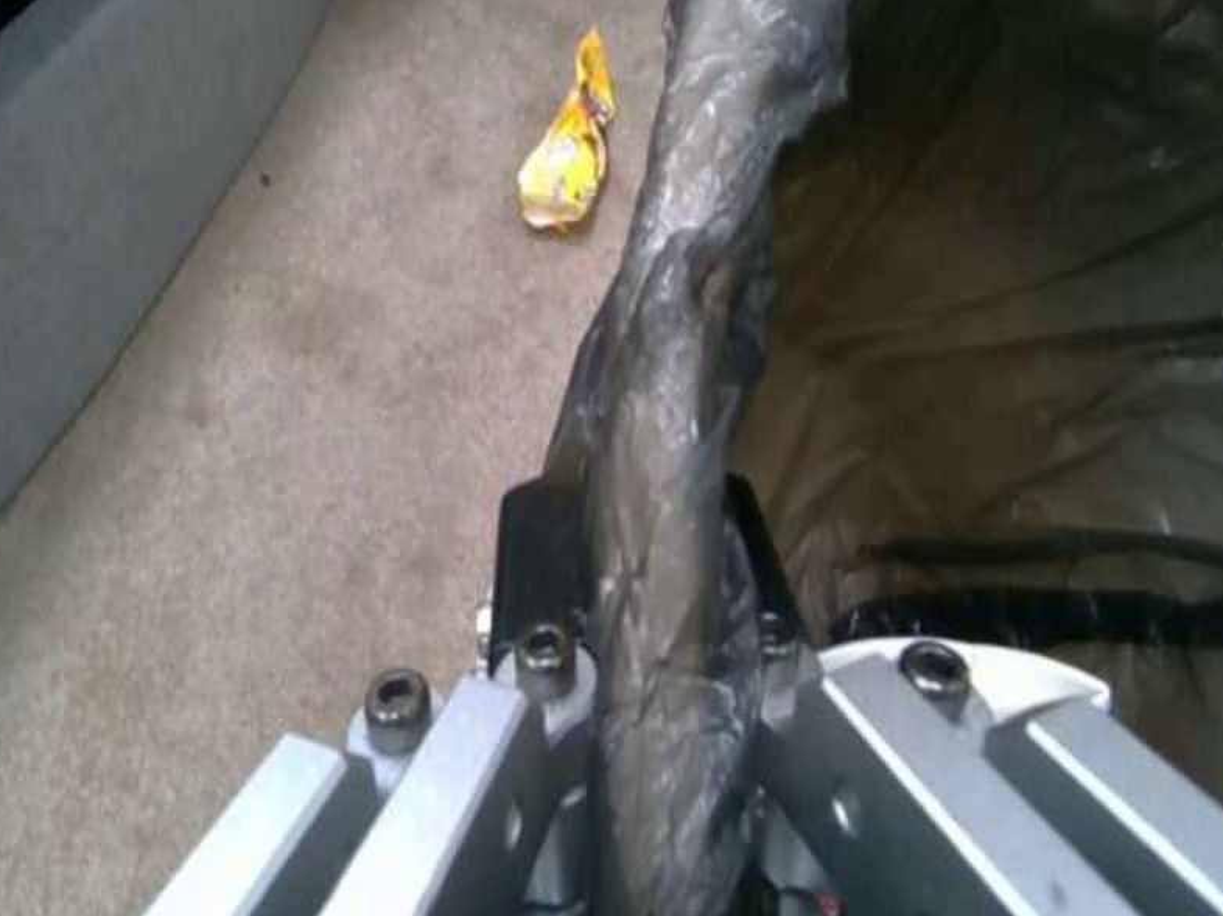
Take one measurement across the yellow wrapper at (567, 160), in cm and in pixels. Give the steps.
Physical size ≈ 16.0 cm
Edge pixels: (537, 226), (609, 72)
Apparent size = √((609 − 537)² + (226 − 72)²) = 170 px
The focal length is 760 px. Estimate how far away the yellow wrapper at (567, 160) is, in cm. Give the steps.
Depth = focal length × physical size ÷ apparent size = 760 × 16.0 ÷ 170 = 71.5 cm
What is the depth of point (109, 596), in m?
0.511
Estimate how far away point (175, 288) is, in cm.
65.0
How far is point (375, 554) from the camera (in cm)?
52.9
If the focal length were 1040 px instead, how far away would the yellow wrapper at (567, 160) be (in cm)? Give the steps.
Depth = focal length × physical size ÷ apparent size = 1040 × 16.0 ÷ 170 = 97.9 cm
